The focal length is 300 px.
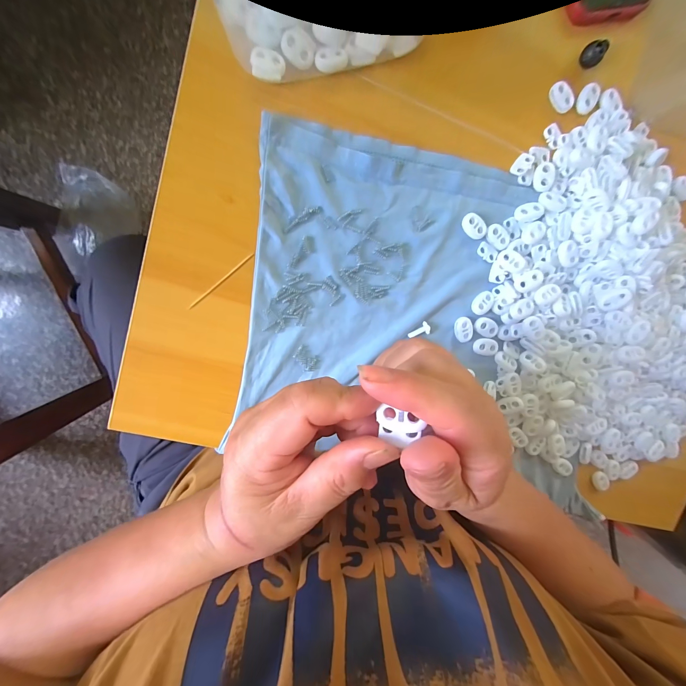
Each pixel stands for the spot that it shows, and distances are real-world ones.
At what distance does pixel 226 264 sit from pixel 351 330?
0.346ft

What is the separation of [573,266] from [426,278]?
0.425 ft

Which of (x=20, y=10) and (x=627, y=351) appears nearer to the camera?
(x=627, y=351)

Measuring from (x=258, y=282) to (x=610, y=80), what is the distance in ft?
1.083

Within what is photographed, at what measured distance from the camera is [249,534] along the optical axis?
142 mm

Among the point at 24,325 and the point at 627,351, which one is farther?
the point at 24,325

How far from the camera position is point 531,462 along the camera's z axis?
29.5 cm

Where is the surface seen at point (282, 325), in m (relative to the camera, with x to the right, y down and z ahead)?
(-0.047, -0.013, 0.232)

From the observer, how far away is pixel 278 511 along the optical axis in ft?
0.452

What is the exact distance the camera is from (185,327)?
0.223m

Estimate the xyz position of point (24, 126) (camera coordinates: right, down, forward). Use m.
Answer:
(-0.650, -0.441, 0.615)

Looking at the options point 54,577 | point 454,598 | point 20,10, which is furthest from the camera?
point 20,10

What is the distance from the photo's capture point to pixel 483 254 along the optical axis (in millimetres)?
250

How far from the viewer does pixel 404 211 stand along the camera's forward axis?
0.234m

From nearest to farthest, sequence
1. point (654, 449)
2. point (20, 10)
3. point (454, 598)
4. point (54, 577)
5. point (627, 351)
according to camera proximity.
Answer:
1. point (454, 598)
2. point (54, 577)
3. point (627, 351)
4. point (654, 449)
5. point (20, 10)

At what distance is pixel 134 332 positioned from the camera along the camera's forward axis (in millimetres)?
218

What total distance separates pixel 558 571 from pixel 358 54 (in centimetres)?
38.4

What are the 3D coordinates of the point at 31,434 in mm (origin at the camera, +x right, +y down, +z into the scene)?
(-425, 125, 411)

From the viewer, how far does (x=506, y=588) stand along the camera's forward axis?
0.557 feet

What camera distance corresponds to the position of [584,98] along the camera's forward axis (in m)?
0.241

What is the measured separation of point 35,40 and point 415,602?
1076mm
